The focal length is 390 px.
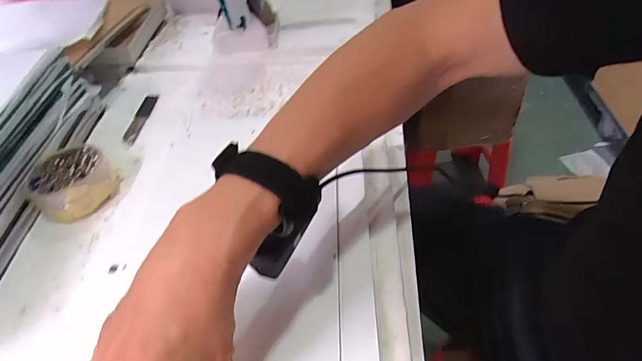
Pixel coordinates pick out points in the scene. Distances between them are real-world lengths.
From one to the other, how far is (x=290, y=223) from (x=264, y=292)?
10.8 centimetres

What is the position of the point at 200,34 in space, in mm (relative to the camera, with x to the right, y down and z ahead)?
(-219, -266, 708)

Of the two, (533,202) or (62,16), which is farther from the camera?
(62,16)

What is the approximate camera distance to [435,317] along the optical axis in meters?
0.54

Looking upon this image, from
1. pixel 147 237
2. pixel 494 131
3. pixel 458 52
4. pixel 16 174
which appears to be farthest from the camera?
pixel 494 131

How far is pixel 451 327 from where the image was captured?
52.9 centimetres

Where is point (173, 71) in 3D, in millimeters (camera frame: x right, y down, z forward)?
(-242, -178, 639)

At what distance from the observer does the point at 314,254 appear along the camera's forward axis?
0.35m

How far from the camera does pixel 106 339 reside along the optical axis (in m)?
0.23

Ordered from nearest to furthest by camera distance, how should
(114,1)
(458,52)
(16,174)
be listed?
(458,52) < (16,174) < (114,1)

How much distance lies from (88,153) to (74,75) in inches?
5.60

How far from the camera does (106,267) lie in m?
0.37

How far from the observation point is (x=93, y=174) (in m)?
0.43

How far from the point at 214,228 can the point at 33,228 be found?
1.107ft

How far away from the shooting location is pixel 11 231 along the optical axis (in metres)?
0.41

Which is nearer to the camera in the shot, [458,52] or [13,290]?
[458,52]

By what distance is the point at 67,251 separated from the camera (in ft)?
1.31

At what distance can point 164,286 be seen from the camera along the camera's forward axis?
0.21 meters

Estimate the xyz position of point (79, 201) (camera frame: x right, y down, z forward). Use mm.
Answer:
(-258, 22, 416)

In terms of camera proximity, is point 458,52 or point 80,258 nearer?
point 458,52

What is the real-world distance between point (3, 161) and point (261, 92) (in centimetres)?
31.3

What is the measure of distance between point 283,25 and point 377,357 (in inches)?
23.33

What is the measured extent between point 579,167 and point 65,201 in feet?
5.82
